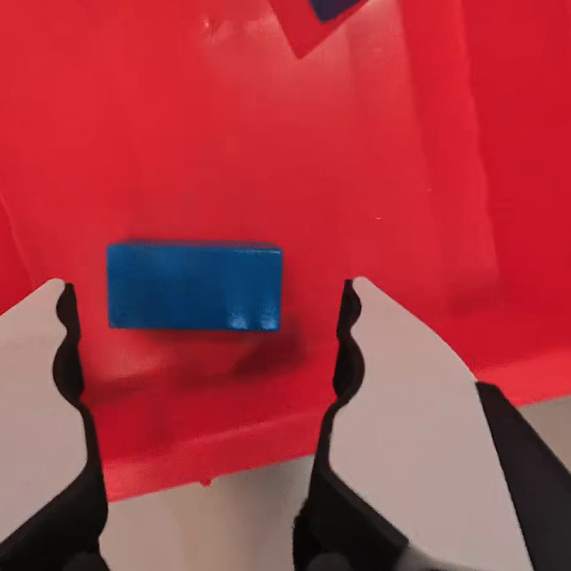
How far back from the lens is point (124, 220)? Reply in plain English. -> The distance between the lens and point (124, 220) is 18.1 centimetres.
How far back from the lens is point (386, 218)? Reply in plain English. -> The distance between the lens and point (386, 218) is 19.5 centimetres.
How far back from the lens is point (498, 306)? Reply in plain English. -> The distance between the lens and point (498, 306) is 20.1 centimetres.
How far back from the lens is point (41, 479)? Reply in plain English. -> The distance between the lens and point (41, 479) is 6.3 centimetres.
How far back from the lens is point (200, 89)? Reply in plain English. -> The distance between the lens and point (200, 89) is 17.8 centimetres.
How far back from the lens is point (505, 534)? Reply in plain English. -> The distance between the lens and point (505, 534) is 6.6 centimetres.
